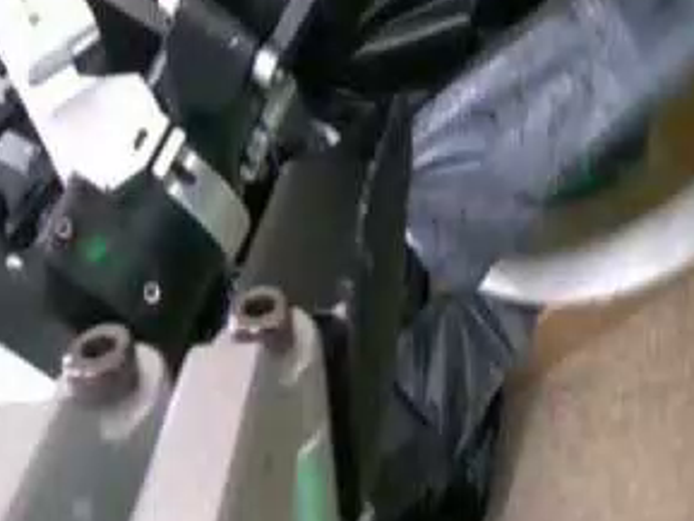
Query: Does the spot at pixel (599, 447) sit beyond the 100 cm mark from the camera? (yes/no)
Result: No
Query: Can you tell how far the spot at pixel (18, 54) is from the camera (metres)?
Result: 0.239 m
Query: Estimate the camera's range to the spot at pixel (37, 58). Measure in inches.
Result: 9.4 in
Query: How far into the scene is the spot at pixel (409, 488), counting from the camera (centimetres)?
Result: 71.1 cm
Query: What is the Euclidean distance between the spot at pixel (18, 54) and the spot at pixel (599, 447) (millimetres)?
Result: 500 mm
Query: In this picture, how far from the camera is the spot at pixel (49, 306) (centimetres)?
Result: 23.7 cm
